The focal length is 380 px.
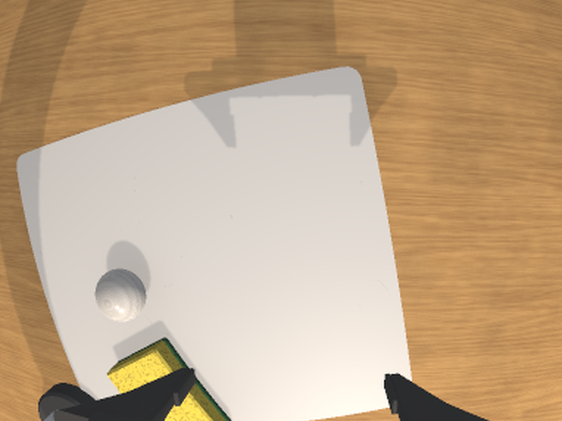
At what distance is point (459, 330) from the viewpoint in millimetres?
264

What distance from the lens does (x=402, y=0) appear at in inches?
9.36

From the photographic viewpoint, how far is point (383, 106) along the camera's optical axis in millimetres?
250

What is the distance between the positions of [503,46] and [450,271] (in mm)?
177

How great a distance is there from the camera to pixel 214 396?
0.293 metres

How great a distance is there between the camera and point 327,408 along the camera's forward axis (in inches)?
11.12

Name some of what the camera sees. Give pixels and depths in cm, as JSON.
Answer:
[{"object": "sponge", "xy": [158, 365], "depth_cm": 26.7}, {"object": "ball", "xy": [121, 295], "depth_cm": 25.0}]

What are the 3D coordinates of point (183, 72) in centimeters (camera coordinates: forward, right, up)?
(26.3, -7.4, 10.0)

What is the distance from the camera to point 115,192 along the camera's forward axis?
0.915 ft

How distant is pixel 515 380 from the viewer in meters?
0.264

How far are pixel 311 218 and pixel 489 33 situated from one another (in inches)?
7.63

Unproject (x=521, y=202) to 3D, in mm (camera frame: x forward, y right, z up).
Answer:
(246, 180, 5)

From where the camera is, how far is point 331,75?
9.82 inches
